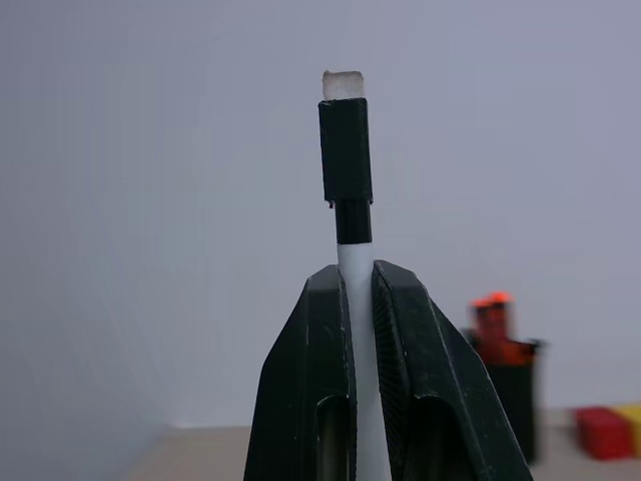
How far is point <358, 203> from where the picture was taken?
Somewhere near 9.1 cm.

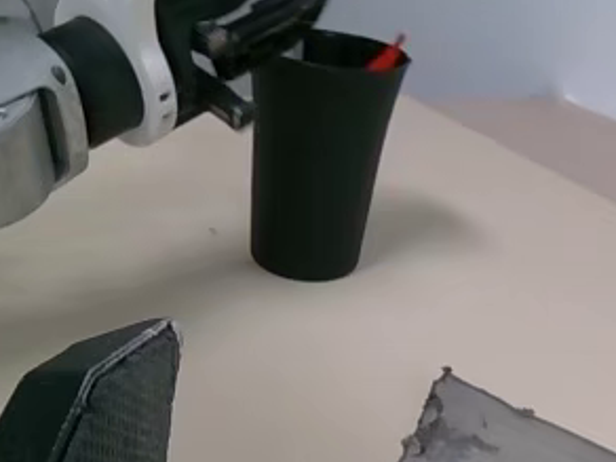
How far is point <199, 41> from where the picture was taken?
Somewhere near 35.3 cm.

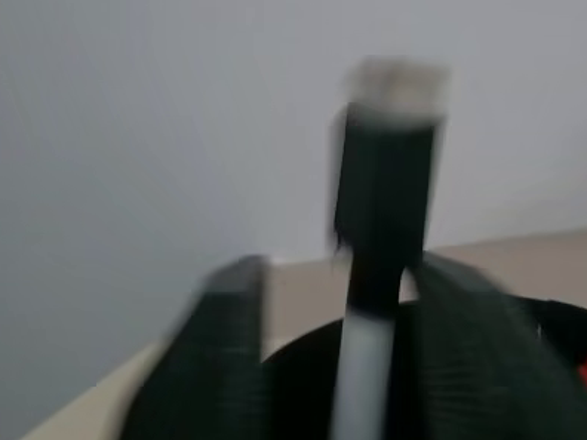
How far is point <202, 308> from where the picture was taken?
Somewhere near 8.2 cm.

